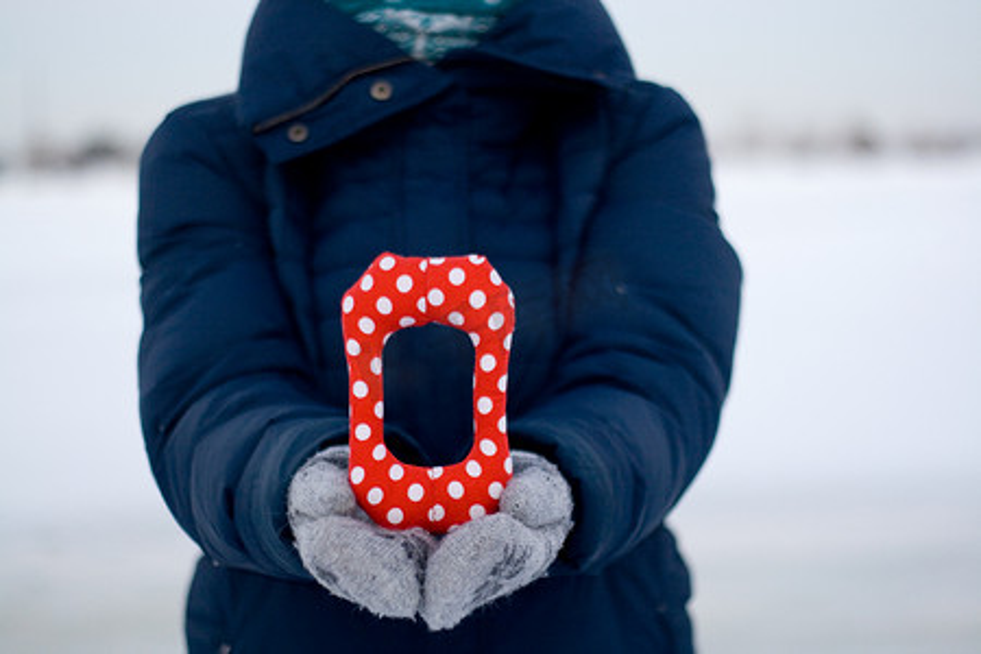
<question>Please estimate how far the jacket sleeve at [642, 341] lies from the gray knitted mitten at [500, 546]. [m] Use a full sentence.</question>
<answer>From the jacket sleeve at [642, 341] to the gray knitted mitten at [500, 546] it is 0.36 m.</answer>
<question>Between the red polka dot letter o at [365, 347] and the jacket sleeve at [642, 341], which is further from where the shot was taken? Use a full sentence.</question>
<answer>As for the jacket sleeve at [642, 341] and the red polka dot letter o at [365, 347], the farther away is the jacket sleeve.</answer>
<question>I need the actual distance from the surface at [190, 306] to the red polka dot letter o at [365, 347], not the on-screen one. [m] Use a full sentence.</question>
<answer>The red polka dot letter o at [365, 347] lies at a distance from the surface at [190, 306] of about 0.33 m.</answer>
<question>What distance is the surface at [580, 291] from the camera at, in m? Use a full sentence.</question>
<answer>The surface at [580, 291] appears at a camera distance of 1.38 m.</answer>
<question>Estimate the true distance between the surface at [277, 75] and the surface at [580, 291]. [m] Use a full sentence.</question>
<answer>Between the surface at [277, 75] and the surface at [580, 291], the distance is 0.34 m.</answer>
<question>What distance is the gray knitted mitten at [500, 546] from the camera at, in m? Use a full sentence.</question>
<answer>The gray knitted mitten at [500, 546] has a depth from the camera of 1.02 m.</answer>
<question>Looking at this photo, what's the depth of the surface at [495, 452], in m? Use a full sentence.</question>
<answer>The estimated depth of the surface at [495, 452] from the camera is 1.08 m.</answer>
